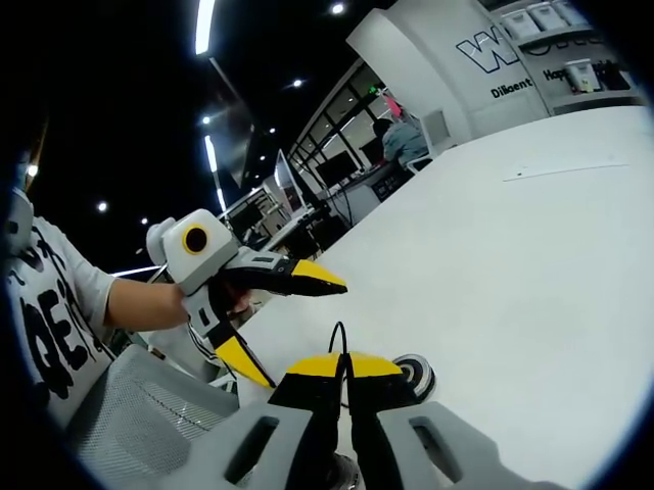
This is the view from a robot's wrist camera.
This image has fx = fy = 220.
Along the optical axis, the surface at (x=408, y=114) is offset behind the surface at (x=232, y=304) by 1635 millimetres.
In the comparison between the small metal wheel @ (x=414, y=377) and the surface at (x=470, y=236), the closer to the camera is the small metal wheel @ (x=414, y=377).
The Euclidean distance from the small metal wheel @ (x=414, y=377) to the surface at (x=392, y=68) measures 2530 millimetres.
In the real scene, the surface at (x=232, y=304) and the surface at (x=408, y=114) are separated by 2385 millimetres, point to point.
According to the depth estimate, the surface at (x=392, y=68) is 1600 millimetres from the camera.
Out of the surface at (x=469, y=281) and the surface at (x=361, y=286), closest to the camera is the surface at (x=469, y=281).
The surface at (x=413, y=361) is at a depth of 141 millimetres.
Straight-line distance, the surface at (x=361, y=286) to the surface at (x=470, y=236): 181 millimetres.
